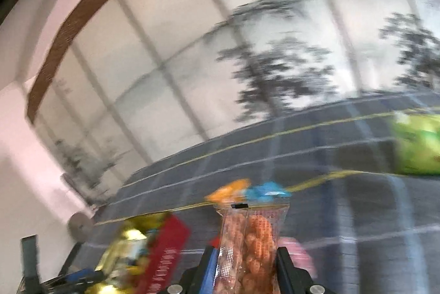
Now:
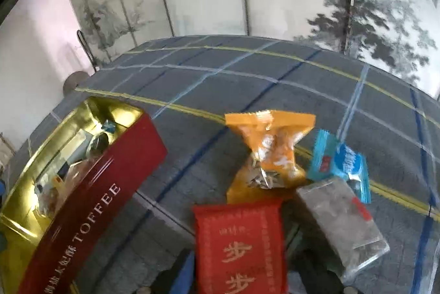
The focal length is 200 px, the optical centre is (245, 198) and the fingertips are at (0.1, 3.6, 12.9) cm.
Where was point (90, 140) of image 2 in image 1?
[142, 242]
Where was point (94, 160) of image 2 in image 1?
[151, 249]
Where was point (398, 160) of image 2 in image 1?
[302, 167]
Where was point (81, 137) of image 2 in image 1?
[134, 243]
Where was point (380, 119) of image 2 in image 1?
[289, 152]
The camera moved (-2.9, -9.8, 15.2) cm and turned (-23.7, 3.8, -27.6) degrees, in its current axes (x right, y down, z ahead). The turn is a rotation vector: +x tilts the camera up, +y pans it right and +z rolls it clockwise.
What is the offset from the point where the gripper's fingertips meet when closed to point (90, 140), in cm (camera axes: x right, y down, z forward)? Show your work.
In image 1: (142, 242)
Lens distortion: too large to triangulate
Depth ~ 18.8 cm
Right of the camera ~ -19.4 cm
Down from the camera ~ -7.3 cm
Offset = (right, down, depth) - fingertips = (-19.4, -7.3, 18.8) - (0.1, 3.6, 12.9) = (-19.5, -10.9, 5.9) cm
Between the fingers? no
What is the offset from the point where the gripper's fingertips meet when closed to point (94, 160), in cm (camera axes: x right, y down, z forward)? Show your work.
In image 1: (151, 249)
Lens distortion: too large to triangulate
Depth ~ 16.7 cm
Right of the camera ~ -16.2 cm
Down from the camera ~ -4.1 cm
Offset = (right, down, depth) - fingertips = (-16.2, -4.1, 16.7) - (0.1, 3.6, 12.9) = (-16.3, -7.7, 3.8) cm
Between the fingers? no
